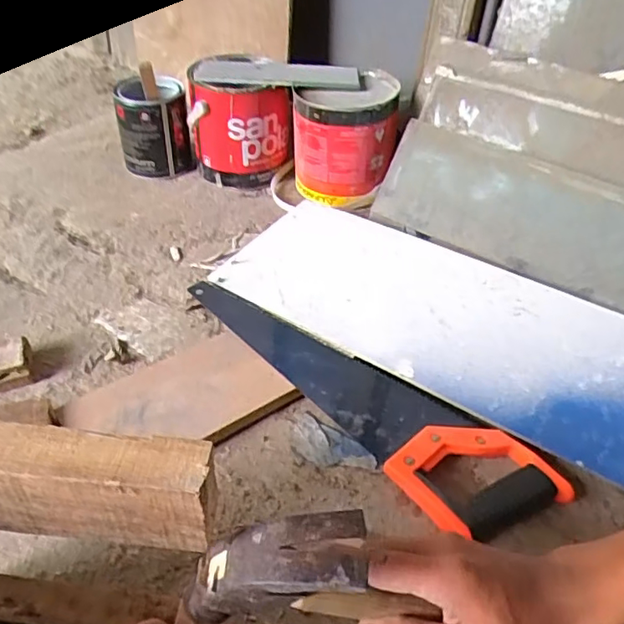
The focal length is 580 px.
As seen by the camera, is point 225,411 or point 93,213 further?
point 93,213

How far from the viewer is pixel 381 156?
2.691 feet

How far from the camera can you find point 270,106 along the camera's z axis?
80.5 cm

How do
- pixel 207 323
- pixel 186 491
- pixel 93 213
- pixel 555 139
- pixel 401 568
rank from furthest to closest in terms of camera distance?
pixel 93 213
pixel 555 139
pixel 207 323
pixel 401 568
pixel 186 491

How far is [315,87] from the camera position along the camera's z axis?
0.782 m

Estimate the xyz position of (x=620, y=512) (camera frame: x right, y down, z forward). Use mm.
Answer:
(278, 181, 524)

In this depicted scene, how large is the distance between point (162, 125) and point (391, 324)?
0.462m

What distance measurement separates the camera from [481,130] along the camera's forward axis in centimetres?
79.0

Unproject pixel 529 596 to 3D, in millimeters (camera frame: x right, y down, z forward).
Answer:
(120, 157, 320)

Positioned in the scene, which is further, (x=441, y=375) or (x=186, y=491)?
(x=441, y=375)

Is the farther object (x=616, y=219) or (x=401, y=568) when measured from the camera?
(x=616, y=219)

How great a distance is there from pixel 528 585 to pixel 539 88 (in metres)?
0.655

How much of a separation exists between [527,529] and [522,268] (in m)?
0.346

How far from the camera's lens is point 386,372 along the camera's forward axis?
2.004ft

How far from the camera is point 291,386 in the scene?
23.10 inches

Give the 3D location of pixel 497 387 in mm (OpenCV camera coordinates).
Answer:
(189, 77, 593)

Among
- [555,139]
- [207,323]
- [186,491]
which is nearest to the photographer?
[186,491]

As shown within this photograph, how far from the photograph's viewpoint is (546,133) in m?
0.749

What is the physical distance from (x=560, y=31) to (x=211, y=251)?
0.610m

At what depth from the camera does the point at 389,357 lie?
2.023 ft

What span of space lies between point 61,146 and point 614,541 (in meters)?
0.950

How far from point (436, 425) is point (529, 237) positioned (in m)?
0.314

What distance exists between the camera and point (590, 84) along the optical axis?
0.745m
